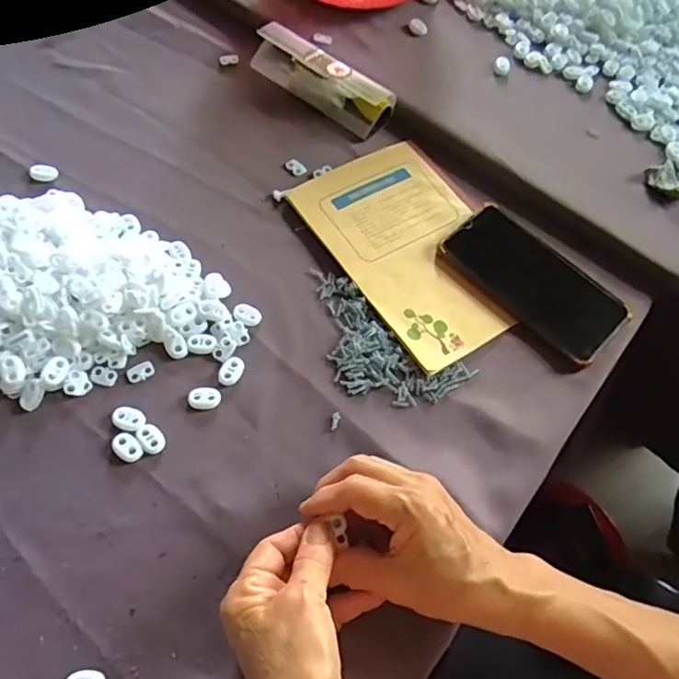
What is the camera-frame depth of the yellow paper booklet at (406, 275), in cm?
46.5
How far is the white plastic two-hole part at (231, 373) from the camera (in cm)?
40.5
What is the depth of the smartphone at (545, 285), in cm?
44.6
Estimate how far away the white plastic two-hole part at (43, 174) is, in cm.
48.1
